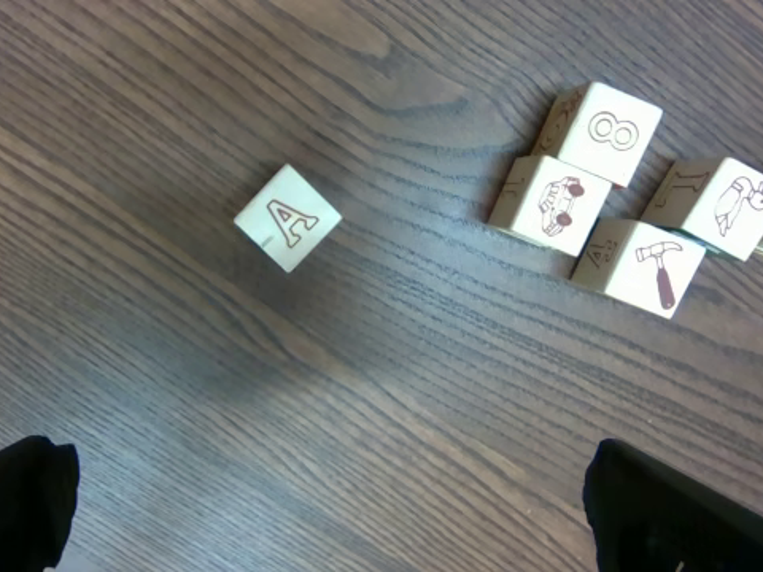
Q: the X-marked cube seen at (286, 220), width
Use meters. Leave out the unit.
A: 0.029
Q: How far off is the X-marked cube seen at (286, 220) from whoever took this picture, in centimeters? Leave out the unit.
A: 19.4
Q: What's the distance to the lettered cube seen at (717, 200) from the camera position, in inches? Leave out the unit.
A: 7.6
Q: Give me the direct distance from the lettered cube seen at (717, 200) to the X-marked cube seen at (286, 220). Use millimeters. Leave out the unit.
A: 163
